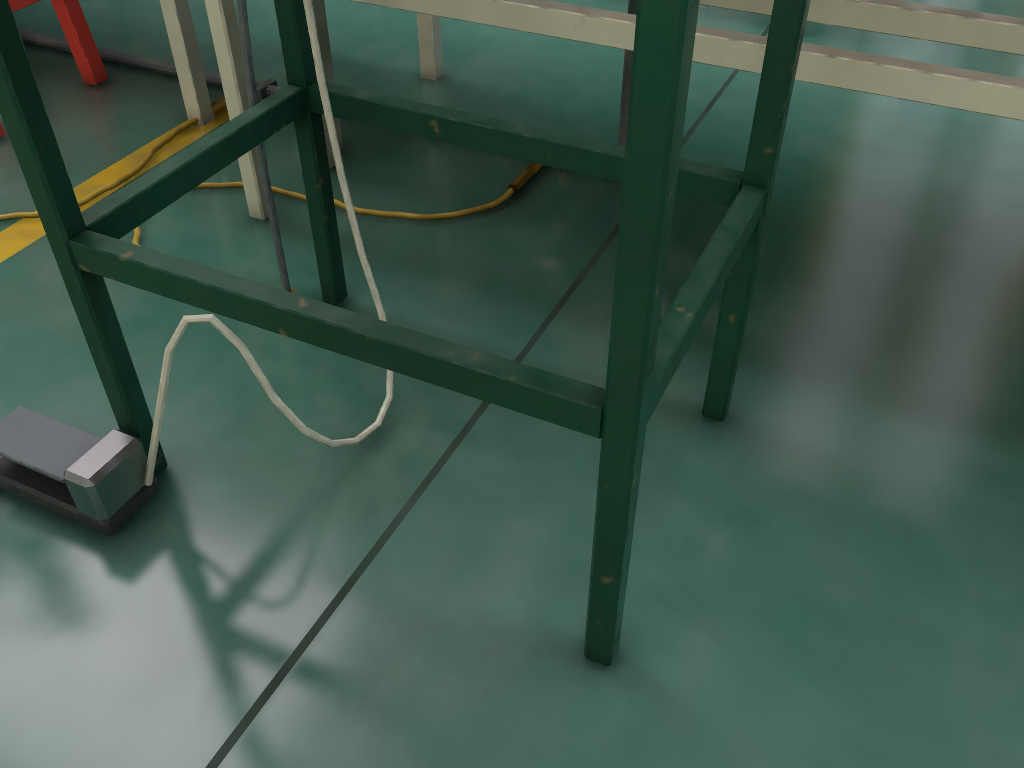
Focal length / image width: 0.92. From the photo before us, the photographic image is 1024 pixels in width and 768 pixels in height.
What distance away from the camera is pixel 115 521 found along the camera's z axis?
0.95m

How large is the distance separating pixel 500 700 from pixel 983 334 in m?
0.79

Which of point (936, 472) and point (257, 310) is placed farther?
point (936, 472)

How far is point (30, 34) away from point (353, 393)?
1327 millimetres

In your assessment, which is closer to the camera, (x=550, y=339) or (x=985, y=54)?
(x=550, y=339)

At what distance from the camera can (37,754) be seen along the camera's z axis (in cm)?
78.0

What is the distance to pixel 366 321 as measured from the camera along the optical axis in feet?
2.39

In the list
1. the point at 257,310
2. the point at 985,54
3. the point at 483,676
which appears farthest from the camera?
the point at 985,54

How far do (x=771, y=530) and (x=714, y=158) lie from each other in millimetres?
792

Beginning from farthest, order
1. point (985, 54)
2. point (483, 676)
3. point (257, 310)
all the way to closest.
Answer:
point (985, 54) → point (483, 676) → point (257, 310)

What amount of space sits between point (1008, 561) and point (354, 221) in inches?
29.69

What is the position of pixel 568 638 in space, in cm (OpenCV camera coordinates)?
(5.1, 23.1, 86.3)

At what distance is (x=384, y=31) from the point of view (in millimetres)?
1978

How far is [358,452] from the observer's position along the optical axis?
1.04 m

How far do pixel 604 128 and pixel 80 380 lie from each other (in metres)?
0.95

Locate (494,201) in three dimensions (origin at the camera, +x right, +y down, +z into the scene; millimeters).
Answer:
(-26, -275, 1429)

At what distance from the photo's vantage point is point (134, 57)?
1823 millimetres

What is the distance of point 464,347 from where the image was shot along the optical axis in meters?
0.70

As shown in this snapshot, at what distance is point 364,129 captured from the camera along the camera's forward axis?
1.64 m

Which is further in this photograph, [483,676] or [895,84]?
[895,84]

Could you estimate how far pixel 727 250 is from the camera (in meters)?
0.80

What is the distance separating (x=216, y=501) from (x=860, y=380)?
74.9 cm

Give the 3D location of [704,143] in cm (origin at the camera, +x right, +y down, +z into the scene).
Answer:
(32.4, -40.4, 159.4)
